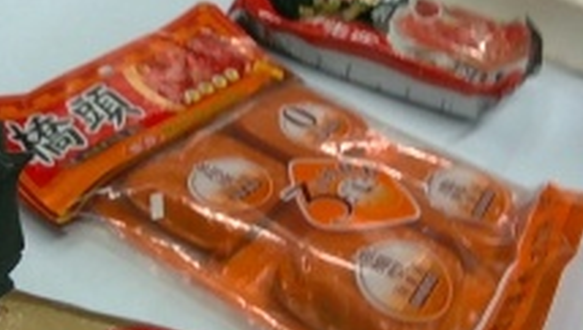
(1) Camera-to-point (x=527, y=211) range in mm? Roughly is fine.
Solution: ~274 mm.
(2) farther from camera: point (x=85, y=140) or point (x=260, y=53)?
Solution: Point (x=260, y=53).
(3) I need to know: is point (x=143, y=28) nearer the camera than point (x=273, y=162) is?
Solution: No.
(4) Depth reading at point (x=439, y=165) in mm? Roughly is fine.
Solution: ~289 mm.
